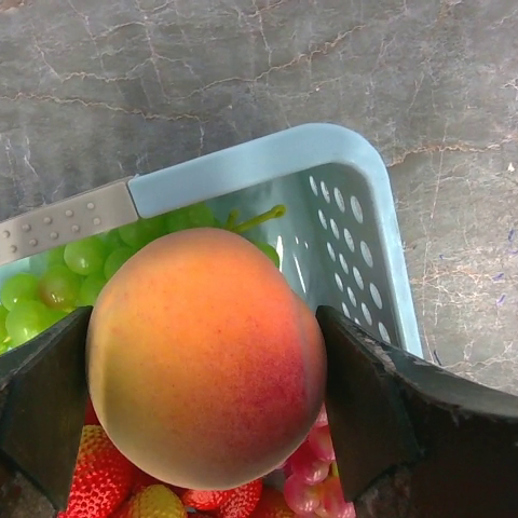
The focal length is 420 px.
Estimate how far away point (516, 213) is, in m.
0.196
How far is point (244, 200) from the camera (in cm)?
18.9
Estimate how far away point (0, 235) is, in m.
0.114
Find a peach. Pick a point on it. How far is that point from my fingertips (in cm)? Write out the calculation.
Where the fingertips would meet: pixel (206, 313), depth ≈ 14.9 cm
Peach: pixel (207, 353), depth ≈ 10.0 cm
Ahead = object depth − fingertip depth = 10.0 − 14.9 = -4.9 cm
Right of the fingertips ≈ 0.1 cm
Down from the fingertips ≈ 0.3 cm
Distance = √(ahead² + right² + down²) = √((-4.9)² + 0.1² + 0.3²) = 4.9 cm
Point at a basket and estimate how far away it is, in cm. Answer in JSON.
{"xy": [337, 242], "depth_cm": 16.2}
